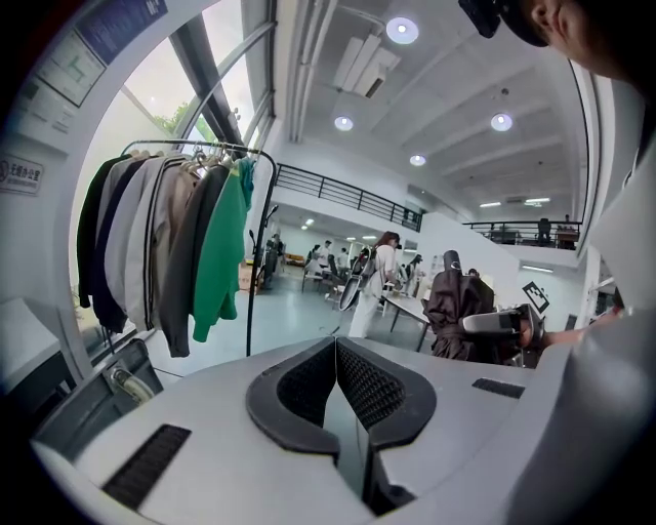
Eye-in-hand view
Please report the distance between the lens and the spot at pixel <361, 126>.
3.84 m.
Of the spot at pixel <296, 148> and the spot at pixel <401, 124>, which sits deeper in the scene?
The spot at pixel <296, 148>.
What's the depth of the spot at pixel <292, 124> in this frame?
3.72 m.
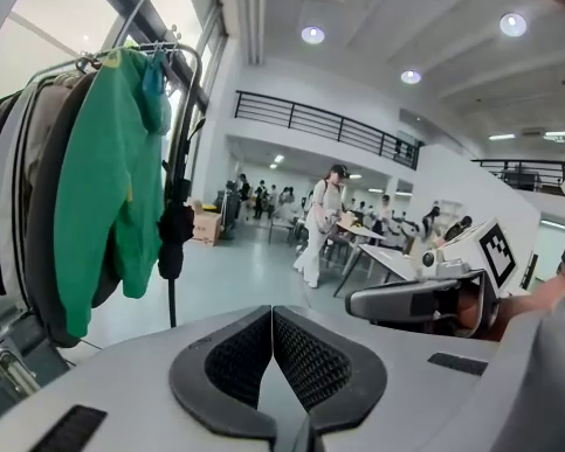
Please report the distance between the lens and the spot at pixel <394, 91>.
4.08 m.
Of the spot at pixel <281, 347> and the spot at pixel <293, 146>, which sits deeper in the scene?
The spot at pixel <293, 146>.
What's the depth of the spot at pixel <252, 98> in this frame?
4.11 m.
